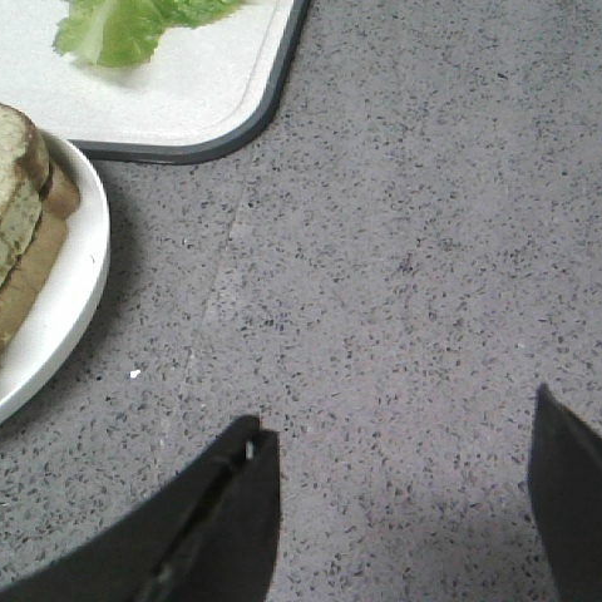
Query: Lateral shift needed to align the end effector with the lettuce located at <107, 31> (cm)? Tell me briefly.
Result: 15.2 cm to the left.
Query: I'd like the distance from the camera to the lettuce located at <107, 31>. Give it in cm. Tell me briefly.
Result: 32.6 cm from the camera.
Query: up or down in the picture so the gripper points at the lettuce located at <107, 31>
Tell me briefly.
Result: Needs to go up.
